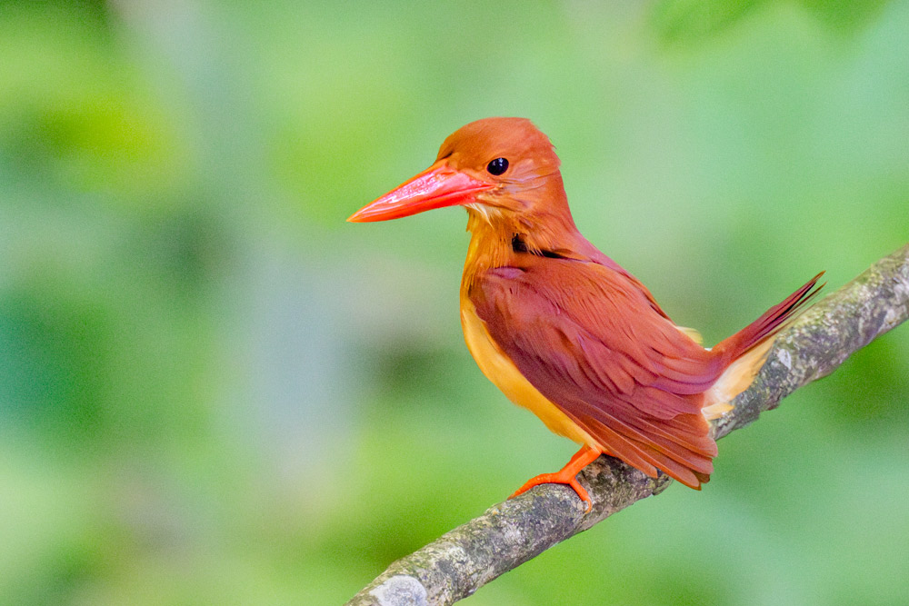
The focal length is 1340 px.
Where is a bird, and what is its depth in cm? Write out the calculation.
Position in the image: (576, 313)
Edges: (434, 164), (711, 470)
Span in the image = sqrt((711 - 434)**2 + (470 - 164)**2) = 413 px
Actual span ~ 15.5 cm
Distance = focal length * actual span / span in the image = 1340 * 15.5 / 413 = 50.3 cm
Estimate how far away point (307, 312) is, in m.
0.670
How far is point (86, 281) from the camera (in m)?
0.650
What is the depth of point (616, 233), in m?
0.688
